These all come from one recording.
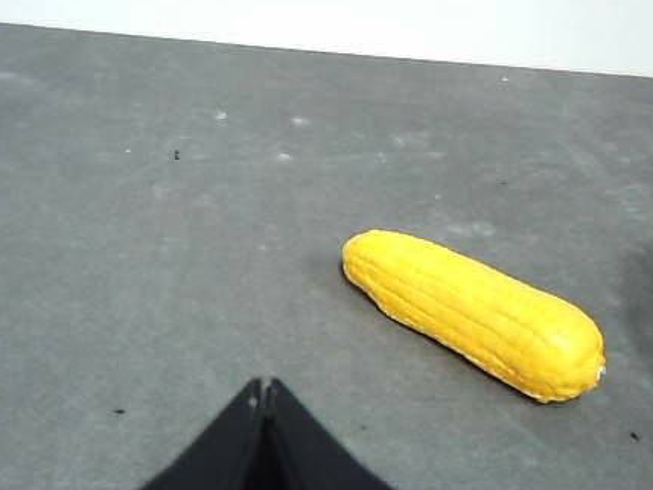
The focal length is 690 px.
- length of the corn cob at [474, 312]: 134 mm
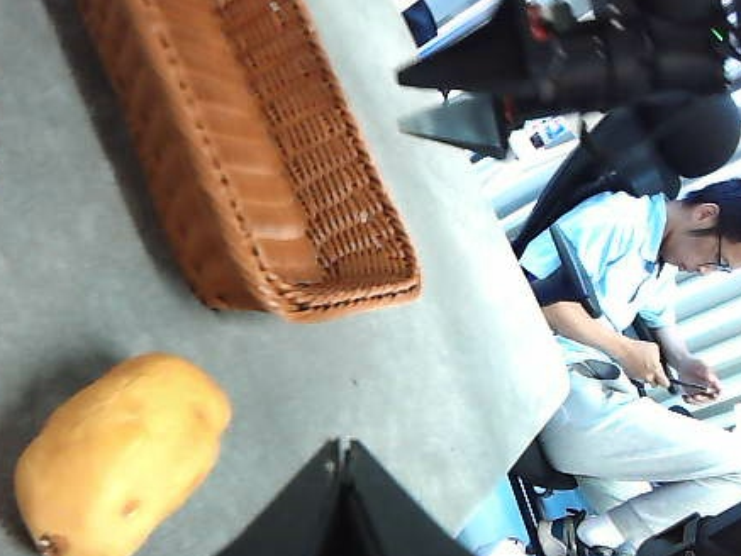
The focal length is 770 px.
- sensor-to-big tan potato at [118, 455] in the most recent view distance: 257 mm
